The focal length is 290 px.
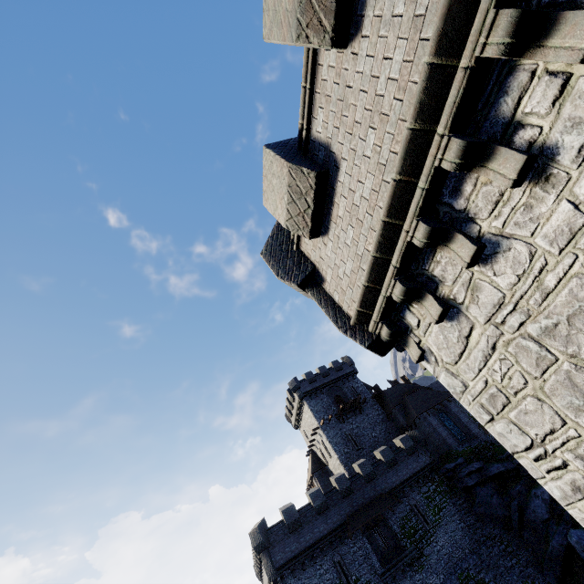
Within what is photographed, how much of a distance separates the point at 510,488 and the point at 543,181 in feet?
129

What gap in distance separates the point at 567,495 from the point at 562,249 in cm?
292

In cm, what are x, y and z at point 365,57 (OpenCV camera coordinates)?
(97, -308, 384)

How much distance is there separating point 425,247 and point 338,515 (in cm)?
3300

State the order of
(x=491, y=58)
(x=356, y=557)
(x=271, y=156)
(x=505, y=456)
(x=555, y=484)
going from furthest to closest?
(x=505, y=456)
(x=356, y=557)
(x=271, y=156)
(x=555, y=484)
(x=491, y=58)

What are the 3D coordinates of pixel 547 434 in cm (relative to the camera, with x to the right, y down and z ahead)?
(297, 166, 340)

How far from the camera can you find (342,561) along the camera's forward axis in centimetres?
2586

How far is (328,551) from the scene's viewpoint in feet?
86.7

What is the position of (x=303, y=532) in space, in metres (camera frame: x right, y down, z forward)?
(1.06, 22.26, 27.03)

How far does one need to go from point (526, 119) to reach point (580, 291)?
1.74 metres

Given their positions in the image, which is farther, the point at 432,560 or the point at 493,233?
the point at 432,560

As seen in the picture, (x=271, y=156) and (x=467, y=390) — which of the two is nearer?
(x=467, y=390)

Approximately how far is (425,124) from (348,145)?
55.2 inches

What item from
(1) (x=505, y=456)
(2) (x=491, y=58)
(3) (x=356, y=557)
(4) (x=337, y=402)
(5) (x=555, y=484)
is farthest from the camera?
(4) (x=337, y=402)

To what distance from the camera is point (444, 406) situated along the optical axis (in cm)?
3791

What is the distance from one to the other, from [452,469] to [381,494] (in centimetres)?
842

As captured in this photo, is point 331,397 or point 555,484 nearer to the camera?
point 555,484

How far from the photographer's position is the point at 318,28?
3.97 metres

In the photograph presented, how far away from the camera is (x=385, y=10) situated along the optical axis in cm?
342

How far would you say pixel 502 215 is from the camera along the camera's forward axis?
127 inches

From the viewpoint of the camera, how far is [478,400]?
4.10m

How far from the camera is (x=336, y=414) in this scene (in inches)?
1636

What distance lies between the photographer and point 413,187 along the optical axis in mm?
3836
